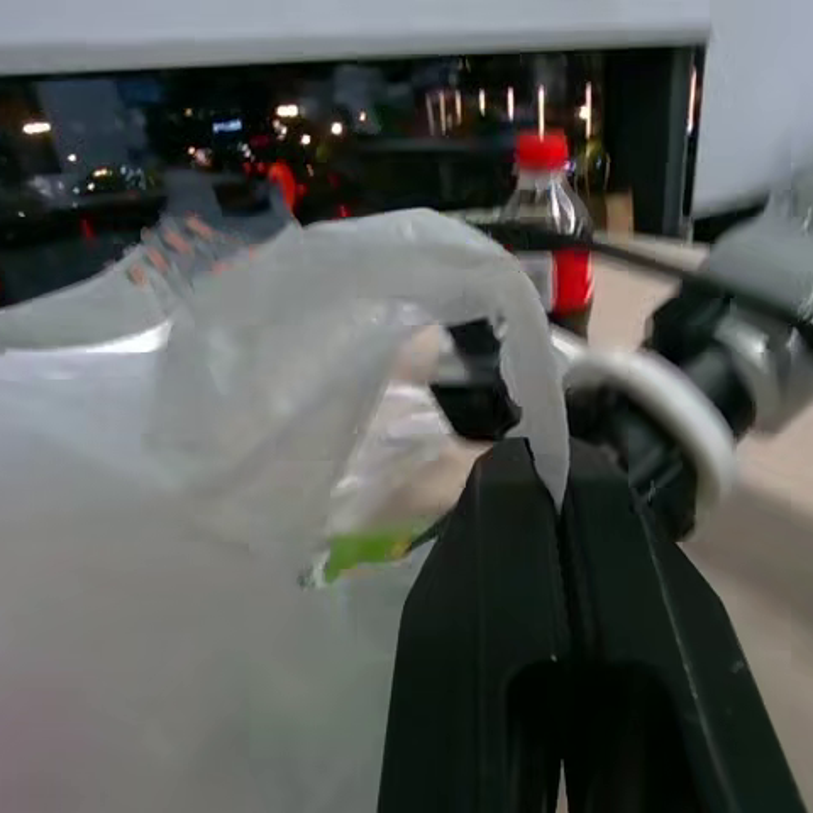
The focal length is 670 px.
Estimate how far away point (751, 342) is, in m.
0.212
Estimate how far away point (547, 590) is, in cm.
6.3
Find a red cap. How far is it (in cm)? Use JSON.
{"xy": [539, 151], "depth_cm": 39.4}
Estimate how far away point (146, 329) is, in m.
0.490
